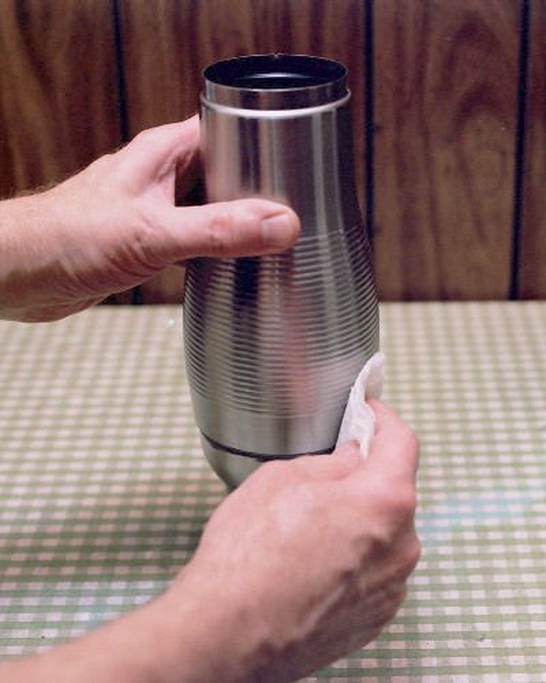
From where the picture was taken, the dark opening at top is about 29.2 inches away.
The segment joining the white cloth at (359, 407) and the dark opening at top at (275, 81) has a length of 6.2 inches.
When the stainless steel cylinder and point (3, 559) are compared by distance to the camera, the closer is the stainless steel cylinder.
